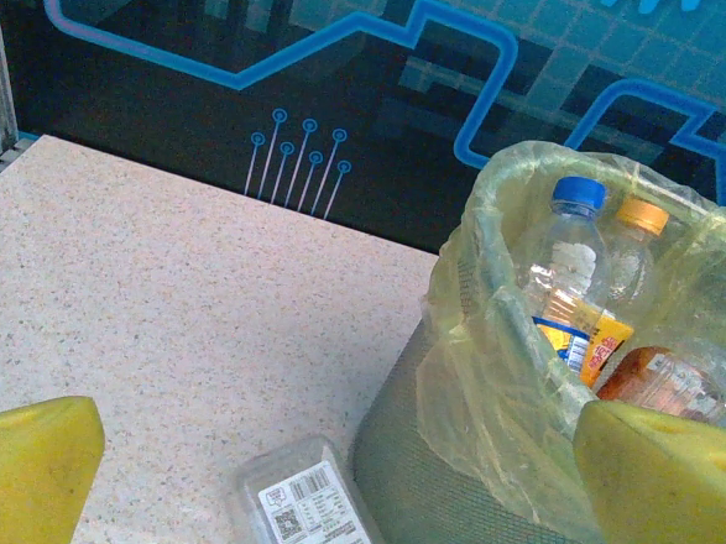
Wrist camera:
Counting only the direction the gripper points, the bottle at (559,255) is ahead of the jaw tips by 19.5 centimetres.
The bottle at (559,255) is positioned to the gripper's right.
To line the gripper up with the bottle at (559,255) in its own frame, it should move 13.6 centimetres right and 6.5 centimetres down.
